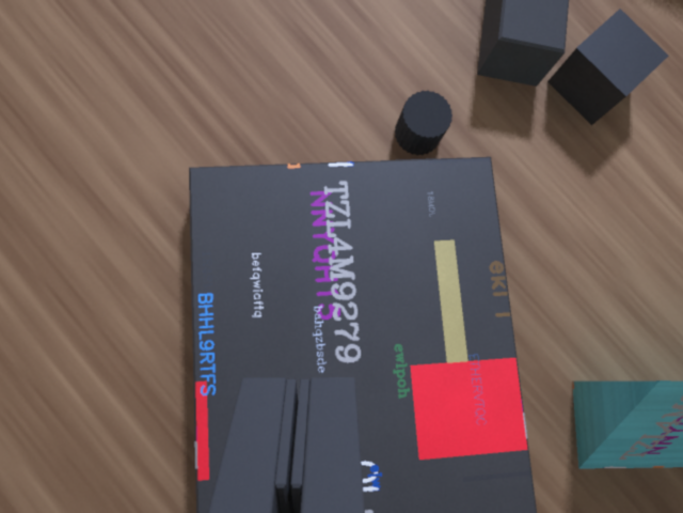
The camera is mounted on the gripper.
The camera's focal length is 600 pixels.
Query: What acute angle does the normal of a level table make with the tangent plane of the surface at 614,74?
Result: 89°.
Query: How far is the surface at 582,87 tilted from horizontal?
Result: 90°.
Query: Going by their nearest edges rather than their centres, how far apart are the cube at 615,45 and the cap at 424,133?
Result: 2.0 inches.
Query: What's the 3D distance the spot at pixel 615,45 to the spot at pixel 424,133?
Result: 3.2 inches.
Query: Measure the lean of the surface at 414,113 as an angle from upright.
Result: 90°.
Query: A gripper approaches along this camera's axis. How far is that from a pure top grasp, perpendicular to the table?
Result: 13°.
